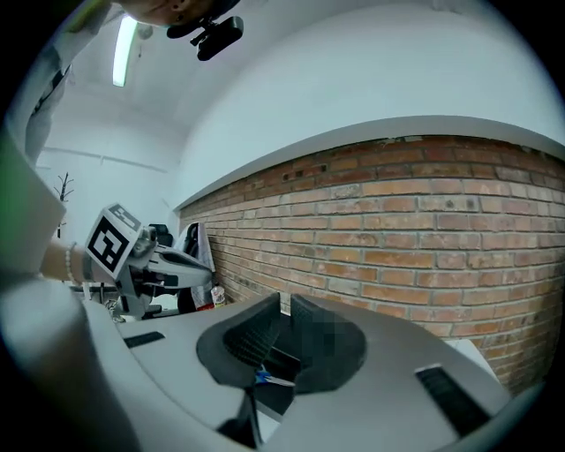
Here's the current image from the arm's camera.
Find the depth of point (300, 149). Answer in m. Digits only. 0.502
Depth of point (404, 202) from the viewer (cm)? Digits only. 35.0
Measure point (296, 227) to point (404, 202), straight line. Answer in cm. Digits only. 43.4
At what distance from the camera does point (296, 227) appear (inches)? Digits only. 23.6
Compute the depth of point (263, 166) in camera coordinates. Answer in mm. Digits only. 661
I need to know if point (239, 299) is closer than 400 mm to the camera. no
